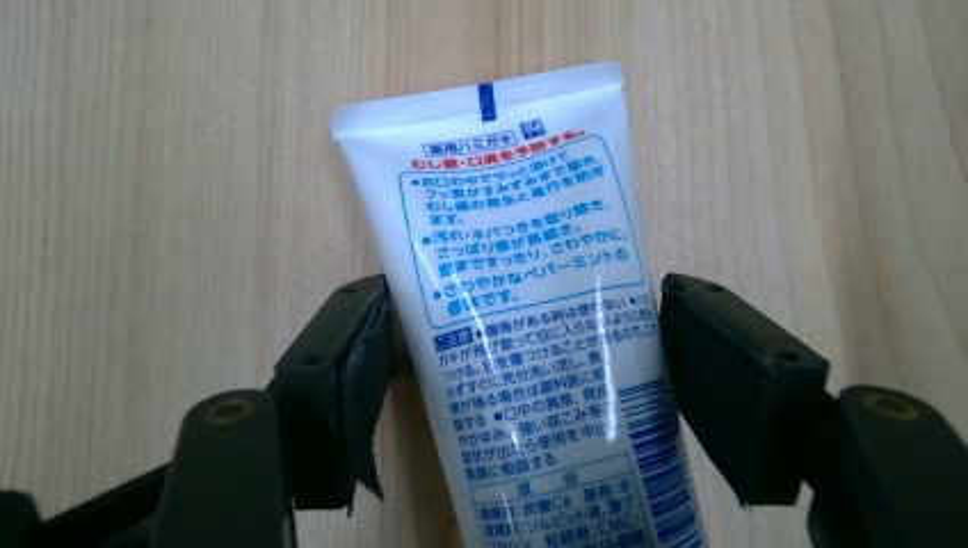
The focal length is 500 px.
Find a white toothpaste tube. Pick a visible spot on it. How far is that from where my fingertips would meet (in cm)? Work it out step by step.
Where the fingertips would meet: at (522, 302), depth ≈ 11.2 cm
White toothpaste tube: at (514, 275), depth ≈ 8.8 cm
Forward = object depth - fingertip depth = 8.8 - 11.2 = -2.4 cm
Right of the fingertips ≈ -0.3 cm
Down from the fingertips ≈ -0.6 cm
Distance = √(forward² + right² + down²) = √((-2.4)² + (-0.3)² + (-0.6)²) = 2.5 cm
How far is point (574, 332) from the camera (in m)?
0.086
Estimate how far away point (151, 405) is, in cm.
10.4
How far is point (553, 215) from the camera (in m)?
0.091
